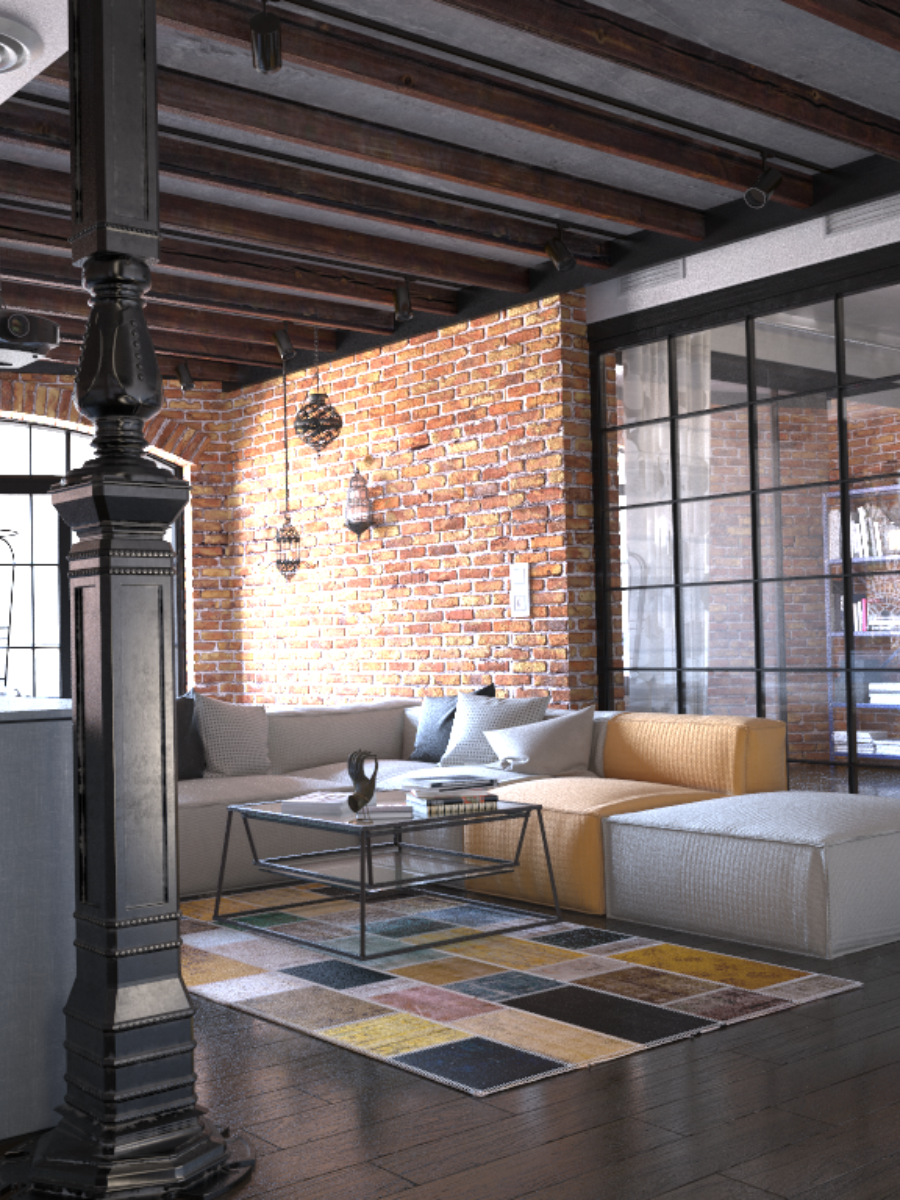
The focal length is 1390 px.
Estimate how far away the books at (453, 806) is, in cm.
460.6
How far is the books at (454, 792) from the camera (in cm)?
463.1
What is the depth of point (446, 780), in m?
4.604
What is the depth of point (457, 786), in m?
4.604
